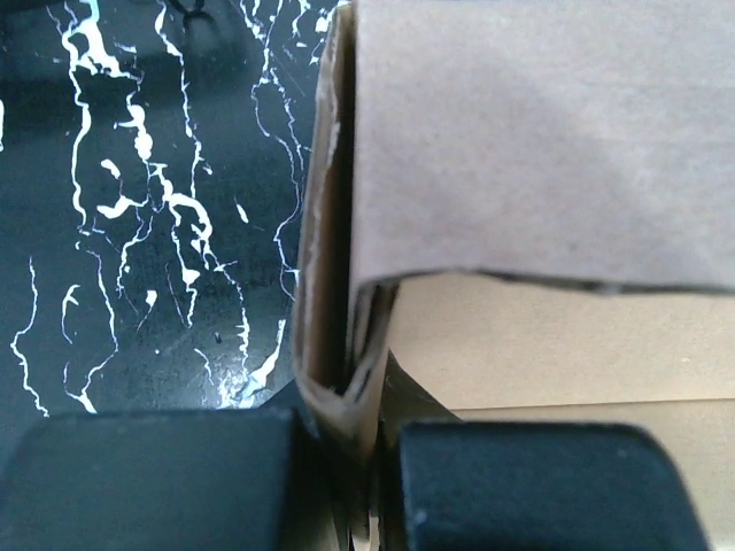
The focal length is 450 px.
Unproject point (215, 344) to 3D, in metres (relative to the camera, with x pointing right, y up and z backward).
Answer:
(-0.073, -0.031, -0.212)

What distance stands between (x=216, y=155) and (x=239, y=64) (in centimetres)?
4.9

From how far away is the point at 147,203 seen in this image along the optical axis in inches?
8.57

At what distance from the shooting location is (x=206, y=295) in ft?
0.703

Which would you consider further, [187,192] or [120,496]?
[187,192]

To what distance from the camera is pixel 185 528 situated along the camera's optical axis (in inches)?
1.15

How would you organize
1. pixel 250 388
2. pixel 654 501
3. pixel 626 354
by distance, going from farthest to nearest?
1. pixel 250 388
2. pixel 626 354
3. pixel 654 501

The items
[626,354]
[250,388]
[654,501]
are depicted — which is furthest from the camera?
[250,388]

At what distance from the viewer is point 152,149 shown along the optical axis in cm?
22.0

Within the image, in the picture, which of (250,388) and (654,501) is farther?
(250,388)

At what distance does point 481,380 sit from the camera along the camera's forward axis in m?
0.187

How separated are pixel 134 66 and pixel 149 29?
0.021 meters

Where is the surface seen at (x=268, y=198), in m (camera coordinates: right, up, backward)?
(-0.050, 0.040, -0.220)

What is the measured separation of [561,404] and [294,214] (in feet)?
0.506

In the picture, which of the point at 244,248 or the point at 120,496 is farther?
the point at 244,248

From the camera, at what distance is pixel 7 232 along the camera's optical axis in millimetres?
214

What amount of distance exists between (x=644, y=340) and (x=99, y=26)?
0.295 m

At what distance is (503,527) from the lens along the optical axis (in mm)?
29

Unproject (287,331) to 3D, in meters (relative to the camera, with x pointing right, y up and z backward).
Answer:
(-0.039, -0.025, -0.214)

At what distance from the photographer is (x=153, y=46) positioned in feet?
0.741

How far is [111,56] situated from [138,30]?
1.9cm

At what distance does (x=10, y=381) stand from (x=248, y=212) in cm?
13.5

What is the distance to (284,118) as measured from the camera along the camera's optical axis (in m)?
0.225
